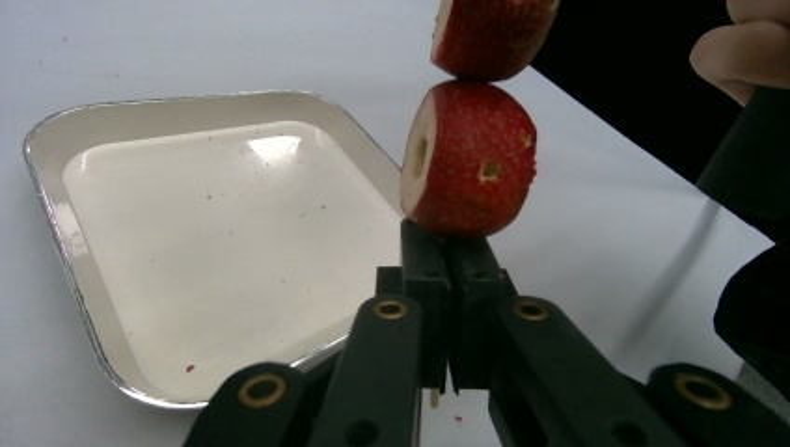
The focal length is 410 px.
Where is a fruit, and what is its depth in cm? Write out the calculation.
Location: (468, 174)
Edge pixels: (458, 236), (483, 82)
Apparent size = sqrt((483 - 458)^2 + (236 - 82)^2) = 156 px
Actual size ≈ 3.3 cm
Distance = focal length * actual size / apparent size = 410 * 3.3 / 156 = 8.7 cm
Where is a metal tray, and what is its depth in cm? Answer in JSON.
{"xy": [218, 196], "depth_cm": 19.0}
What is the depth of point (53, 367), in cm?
12.6
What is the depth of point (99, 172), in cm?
17.7
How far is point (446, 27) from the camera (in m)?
0.08
